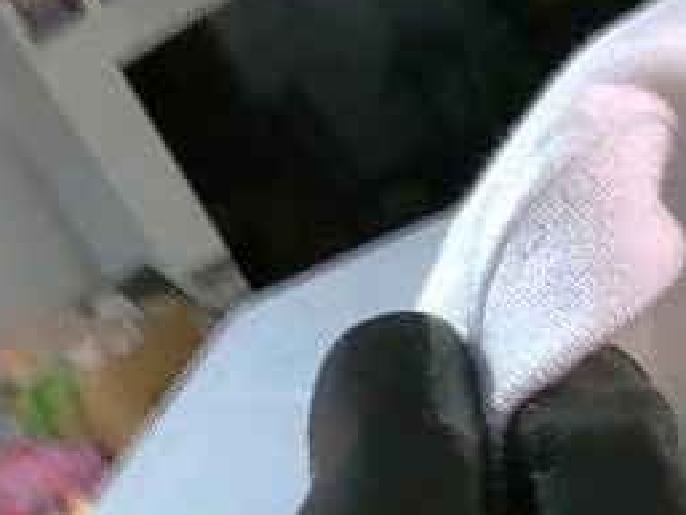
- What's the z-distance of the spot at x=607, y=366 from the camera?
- ~7.8 cm
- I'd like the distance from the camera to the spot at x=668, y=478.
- ~6.7 cm
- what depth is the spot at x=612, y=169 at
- ~8.9 cm
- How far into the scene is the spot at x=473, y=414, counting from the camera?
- ~7.6 cm
